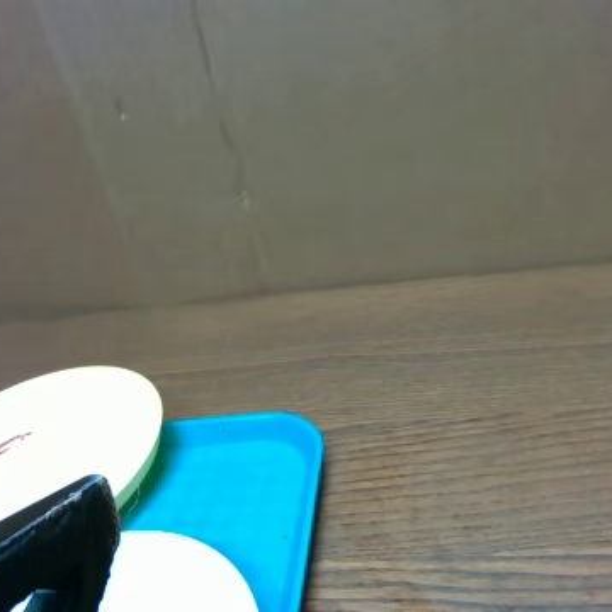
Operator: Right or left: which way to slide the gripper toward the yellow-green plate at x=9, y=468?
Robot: I'm going with left.
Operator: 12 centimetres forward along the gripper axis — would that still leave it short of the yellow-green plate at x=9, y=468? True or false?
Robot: true
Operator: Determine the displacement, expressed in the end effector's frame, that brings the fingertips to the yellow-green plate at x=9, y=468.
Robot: Go 26.6 centimetres to the left, 19.9 centimetres down and 23.4 centimetres forward.
